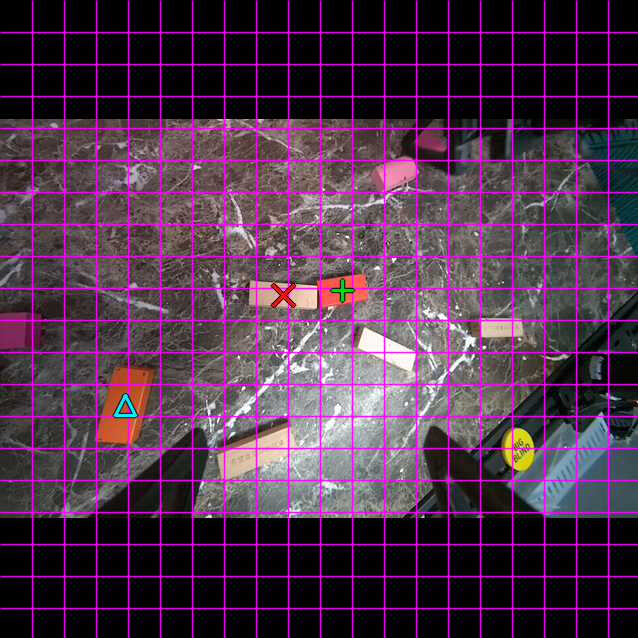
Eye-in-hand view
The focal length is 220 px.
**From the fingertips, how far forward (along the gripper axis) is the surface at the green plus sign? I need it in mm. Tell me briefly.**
Still 183 mm.

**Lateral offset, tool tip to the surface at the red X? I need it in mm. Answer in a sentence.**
I'd say 33 mm to the left.

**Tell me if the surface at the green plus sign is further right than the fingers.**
Yes

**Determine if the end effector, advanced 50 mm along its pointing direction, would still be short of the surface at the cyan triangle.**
Yes

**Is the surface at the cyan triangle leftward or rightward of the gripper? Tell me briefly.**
Left, I think.

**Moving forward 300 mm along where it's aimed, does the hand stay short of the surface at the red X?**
No

